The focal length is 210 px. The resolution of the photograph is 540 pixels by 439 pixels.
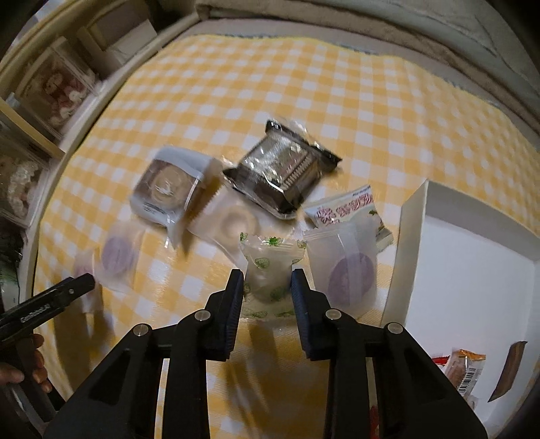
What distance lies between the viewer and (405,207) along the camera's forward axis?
0.155 metres

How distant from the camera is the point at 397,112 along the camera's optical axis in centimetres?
19.4

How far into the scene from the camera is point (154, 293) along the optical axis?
0.556 ft

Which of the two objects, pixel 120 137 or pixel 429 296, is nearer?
pixel 429 296

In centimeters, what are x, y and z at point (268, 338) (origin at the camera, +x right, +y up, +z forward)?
(0.3, -9.5, 15.1)

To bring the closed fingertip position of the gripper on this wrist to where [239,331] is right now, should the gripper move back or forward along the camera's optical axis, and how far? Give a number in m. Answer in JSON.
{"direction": "forward", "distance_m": 0.026}

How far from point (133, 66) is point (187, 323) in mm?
549

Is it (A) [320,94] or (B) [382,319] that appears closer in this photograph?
(B) [382,319]

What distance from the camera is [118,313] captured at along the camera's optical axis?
0.164 m

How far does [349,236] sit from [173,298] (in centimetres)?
15.7

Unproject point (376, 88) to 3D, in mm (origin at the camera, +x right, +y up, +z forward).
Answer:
(151, 180, 209)

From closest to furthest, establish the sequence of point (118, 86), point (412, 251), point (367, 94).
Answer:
1. point (412, 251)
2. point (367, 94)
3. point (118, 86)

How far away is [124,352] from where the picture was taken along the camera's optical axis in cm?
5.2

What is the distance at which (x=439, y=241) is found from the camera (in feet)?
0.476

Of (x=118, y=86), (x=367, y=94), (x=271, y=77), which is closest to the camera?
(x=367, y=94)

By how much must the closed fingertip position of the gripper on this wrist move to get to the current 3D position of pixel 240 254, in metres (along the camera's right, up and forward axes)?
(-0.022, 0.009, 0.043)

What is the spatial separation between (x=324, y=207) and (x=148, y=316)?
0.625ft

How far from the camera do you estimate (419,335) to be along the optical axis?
125 mm

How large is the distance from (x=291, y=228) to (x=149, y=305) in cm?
15.4

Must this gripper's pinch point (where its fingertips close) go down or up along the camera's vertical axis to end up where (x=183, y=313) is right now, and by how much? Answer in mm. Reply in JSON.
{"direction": "down", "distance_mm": 45}

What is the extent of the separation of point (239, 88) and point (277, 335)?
287 millimetres

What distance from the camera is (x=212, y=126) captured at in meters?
0.222

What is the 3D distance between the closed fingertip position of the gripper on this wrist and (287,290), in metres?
0.016

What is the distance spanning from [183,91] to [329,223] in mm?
271

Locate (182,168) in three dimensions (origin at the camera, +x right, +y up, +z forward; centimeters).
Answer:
(-7.6, 4.9, 17.7)

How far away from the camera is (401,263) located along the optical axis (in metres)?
0.137

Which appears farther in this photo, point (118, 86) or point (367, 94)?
point (118, 86)
